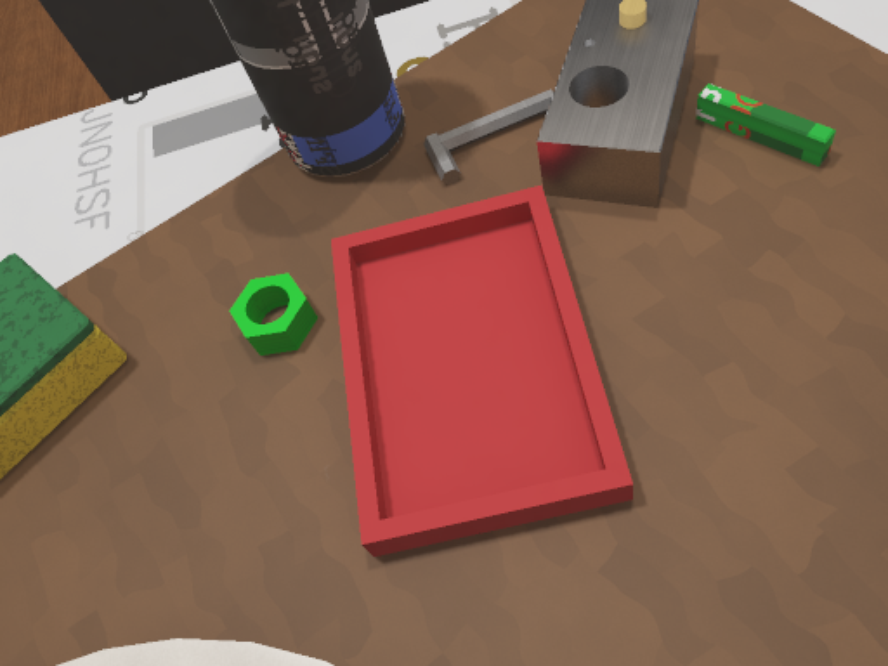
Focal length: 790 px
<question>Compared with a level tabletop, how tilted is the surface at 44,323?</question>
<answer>0 deg</answer>
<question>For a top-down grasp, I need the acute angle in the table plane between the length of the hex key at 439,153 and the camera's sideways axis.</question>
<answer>20 deg</answer>
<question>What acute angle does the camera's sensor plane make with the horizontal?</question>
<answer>33 deg</answer>
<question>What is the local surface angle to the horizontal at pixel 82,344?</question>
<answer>90 deg</answer>
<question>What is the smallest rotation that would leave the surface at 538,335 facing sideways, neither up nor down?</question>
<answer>90 deg</answer>
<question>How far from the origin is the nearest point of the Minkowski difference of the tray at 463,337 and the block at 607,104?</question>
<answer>6 millimetres</answer>
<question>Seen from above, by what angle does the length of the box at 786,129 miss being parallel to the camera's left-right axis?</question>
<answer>41 deg</answer>
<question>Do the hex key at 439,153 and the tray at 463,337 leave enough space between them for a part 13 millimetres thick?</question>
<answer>yes</answer>
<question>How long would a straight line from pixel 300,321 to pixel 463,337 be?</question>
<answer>60 millimetres</answer>
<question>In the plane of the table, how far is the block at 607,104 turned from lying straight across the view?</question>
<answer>72 deg</answer>
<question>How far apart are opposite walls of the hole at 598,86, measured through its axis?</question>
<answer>22 millimetres</answer>
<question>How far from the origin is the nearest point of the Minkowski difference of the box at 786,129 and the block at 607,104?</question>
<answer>6 millimetres</answer>
